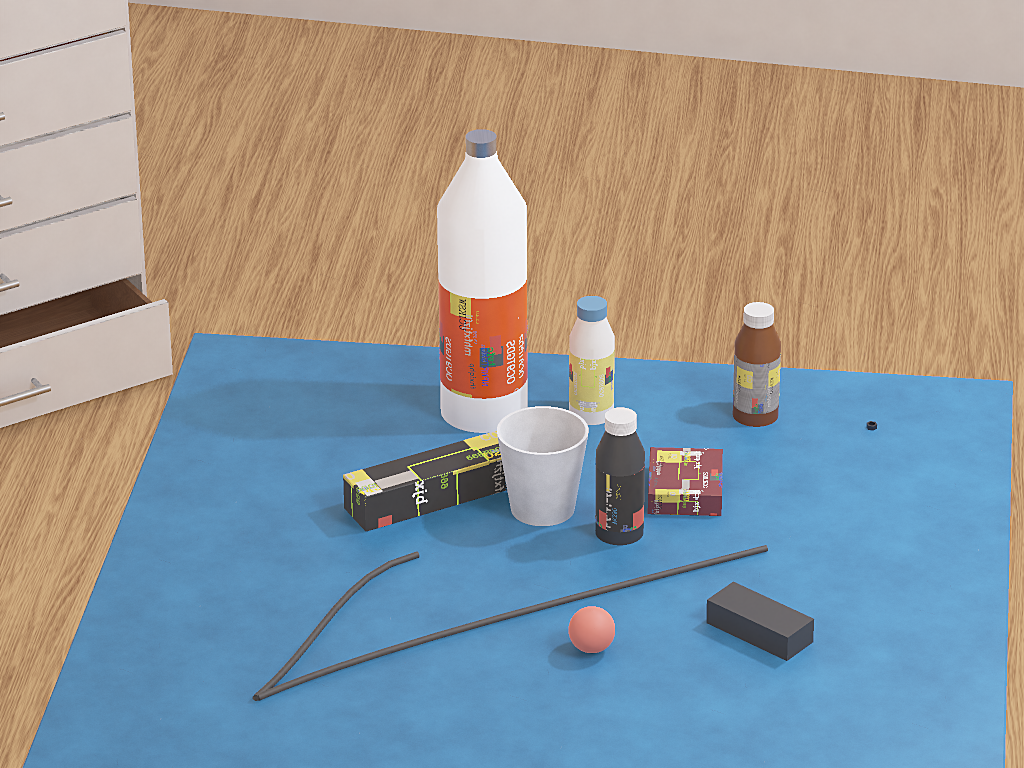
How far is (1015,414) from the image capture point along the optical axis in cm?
528.8

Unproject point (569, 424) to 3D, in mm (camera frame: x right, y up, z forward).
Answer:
(56, -39, 3596)

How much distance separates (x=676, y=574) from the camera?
3.51 meters

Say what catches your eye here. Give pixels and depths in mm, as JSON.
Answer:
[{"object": "block", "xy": [760, 621], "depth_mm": 3399}, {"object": "box", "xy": [425, 482], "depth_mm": 3584}]

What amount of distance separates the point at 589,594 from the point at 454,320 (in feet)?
1.16

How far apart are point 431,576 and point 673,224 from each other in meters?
2.33

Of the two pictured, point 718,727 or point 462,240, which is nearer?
point 718,727

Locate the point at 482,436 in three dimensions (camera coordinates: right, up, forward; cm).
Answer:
(-2.9, -5.2, 365.0)

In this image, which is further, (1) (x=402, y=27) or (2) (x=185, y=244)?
(1) (x=402, y=27)

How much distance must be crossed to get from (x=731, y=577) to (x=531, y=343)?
1.98 m

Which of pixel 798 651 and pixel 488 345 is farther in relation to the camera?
pixel 488 345

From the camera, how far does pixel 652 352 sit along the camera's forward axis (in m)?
5.44

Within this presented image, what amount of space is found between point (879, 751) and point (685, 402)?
2.002 ft

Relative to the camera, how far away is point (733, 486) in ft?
11.95

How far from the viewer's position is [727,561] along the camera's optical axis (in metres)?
3.53

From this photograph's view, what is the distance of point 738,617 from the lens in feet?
11.19

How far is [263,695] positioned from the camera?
3.34 m

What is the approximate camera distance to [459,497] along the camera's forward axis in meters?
3.61
